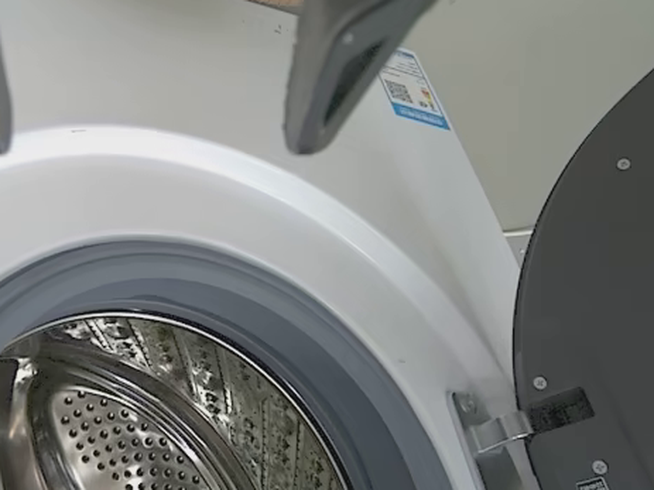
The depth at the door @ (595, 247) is 48.8 cm.
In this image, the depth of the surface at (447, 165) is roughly 66.1 cm.
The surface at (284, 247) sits 51.1 cm from the camera.
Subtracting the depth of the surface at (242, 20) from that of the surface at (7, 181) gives -21.8 cm.
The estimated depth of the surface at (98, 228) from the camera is 42.5 cm.
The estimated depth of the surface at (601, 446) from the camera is 46.0 cm.
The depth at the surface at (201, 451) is 77.7 cm.
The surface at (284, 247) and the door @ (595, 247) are 19.6 cm apart.
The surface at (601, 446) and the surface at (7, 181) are 38.4 cm apart.
